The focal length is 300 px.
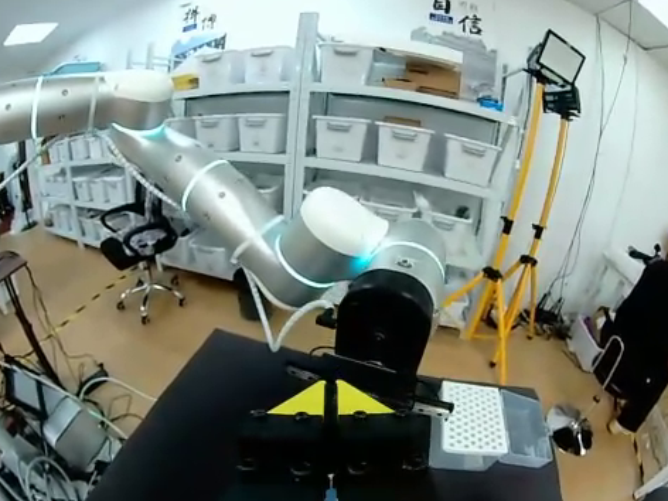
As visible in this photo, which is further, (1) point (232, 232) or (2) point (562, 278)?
(2) point (562, 278)

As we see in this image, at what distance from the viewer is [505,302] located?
6.565ft

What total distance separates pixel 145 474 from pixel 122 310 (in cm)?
185.1

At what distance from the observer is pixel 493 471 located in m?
0.31

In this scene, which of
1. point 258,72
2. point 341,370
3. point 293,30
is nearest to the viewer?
point 341,370

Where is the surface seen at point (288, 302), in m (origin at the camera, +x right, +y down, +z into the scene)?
(-0.062, 0.069, 0.393)

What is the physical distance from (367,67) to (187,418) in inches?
62.35

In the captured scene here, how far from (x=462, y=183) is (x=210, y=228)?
4.480 feet

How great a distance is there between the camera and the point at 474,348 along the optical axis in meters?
1.67

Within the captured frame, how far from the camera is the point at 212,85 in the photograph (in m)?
1.52

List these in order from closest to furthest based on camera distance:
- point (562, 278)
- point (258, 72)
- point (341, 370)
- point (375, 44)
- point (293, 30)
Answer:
point (341, 370)
point (375, 44)
point (258, 72)
point (293, 30)
point (562, 278)

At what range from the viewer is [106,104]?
31.5 centimetres

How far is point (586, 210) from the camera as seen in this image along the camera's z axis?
164.5 centimetres

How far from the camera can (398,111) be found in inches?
68.98

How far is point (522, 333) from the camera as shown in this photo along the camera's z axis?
1864 millimetres

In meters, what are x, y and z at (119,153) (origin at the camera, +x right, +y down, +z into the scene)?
(-0.356, -0.171, 0.387)

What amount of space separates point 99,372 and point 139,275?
1.10 metres

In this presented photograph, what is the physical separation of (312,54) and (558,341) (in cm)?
255.2

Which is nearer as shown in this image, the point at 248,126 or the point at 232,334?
the point at 232,334

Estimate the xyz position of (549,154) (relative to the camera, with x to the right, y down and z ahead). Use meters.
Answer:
(1.484, -0.698, 1.598)

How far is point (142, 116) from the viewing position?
360 mm

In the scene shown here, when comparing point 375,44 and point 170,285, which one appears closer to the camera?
point 375,44

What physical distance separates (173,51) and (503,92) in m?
2.63
